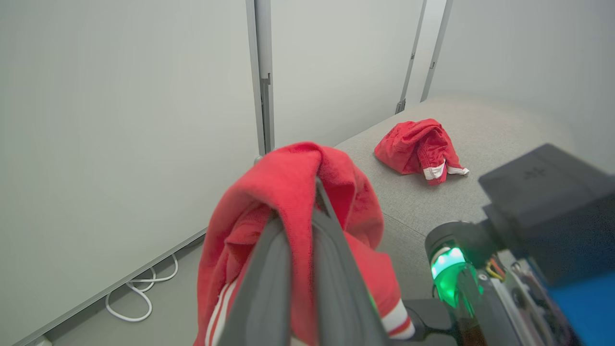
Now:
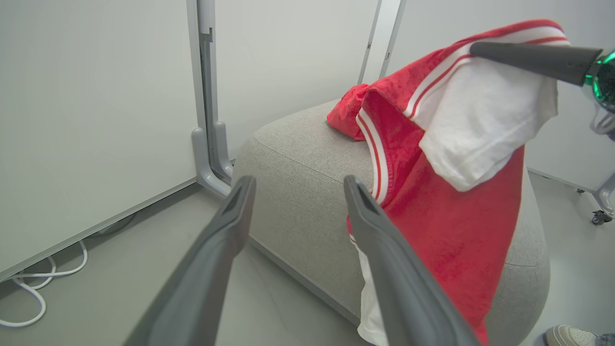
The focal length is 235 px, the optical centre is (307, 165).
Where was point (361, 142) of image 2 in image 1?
[407, 176]
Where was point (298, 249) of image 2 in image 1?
hidden
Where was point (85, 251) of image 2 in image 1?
[176, 261]
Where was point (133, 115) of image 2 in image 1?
[212, 153]
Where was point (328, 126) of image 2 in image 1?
[376, 159]
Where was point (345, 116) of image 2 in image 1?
[392, 154]
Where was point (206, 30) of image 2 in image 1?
[265, 76]
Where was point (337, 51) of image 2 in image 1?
[379, 68]
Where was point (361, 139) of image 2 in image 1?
[407, 173]
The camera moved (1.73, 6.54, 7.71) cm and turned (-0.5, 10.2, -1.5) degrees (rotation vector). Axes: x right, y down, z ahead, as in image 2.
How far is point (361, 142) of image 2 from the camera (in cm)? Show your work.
In image 1: (407, 176)
Lens distortion: small
With the camera's turn undone = (407, 176) rotated by (0.5, -10.2, 1.5) degrees = (360, 175)
Disparity in y = 175 - 142 = 33 px
Pixels from centre = 175 - 165 = 10 px
Depth = (focal length * move down - pixels from centre * move ahead) / disparity = (235 * 6.54 - 10 * 7.71) / 33 = (1536.9 - 77.1) / 33 = 1459.8 / 33 = 44.2 cm
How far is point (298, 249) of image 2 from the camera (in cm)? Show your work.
In image 1: hidden, so can't triangulate
Estimated depth ≈ 44.1 cm
